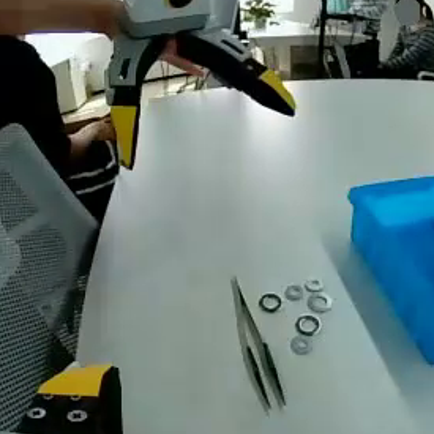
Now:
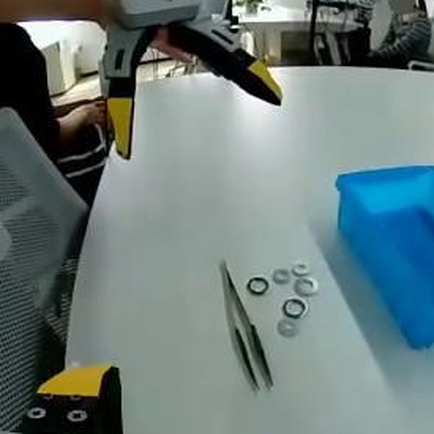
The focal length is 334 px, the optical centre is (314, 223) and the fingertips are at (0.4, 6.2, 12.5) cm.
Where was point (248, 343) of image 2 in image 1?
[260, 362]
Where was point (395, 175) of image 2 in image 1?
[408, 187]
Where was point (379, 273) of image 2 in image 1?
[393, 287]
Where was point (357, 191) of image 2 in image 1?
[370, 204]
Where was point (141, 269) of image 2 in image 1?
[151, 286]
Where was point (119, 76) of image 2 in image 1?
[123, 85]
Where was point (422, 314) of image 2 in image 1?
out of view
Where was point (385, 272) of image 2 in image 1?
[400, 286]
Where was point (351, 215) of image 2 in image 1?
[364, 228]
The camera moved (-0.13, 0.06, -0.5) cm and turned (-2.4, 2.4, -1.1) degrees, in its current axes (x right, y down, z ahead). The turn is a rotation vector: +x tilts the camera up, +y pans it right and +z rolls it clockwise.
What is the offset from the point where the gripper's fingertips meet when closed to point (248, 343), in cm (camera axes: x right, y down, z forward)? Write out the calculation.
Match in image 1: (260, 362)
Lens distortion: too large to triangulate
Depth by eye ≈ 22.1 cm
Right of the camera ≈ -4.7 cm
Down from the camera ≈ 8.5 cm
From the fingertips = (right, down, depth) − fingertips = (-4.7, 8.5, 22.1) − (0.4, 6.2, 12.5) = (-5.1, 2.3, 9.6) cm
Between the fingers? no
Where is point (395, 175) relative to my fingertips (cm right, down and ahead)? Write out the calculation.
Match in image 1: (408, 187)
Lens distortion: small
Corrected for the turn = (408, 187) rotated by (2.4, -2.4, 1.1) degrees = (394, 175)
Parallax in x = 394 − 395 = -1 px, too small to triangulate
Depth by eye ≈ 32.3 cm
Right of the camera ≈ 8.0 cm
Down from the camera ≈ -4.7 cm
From the fingertips = (right, down, depth) − fingertips = (8.0, -4.7, 32.3) − (0.4, 6.2, 12.5) = (7.6, -10.9, 19.8) cm
Between the fingers? no
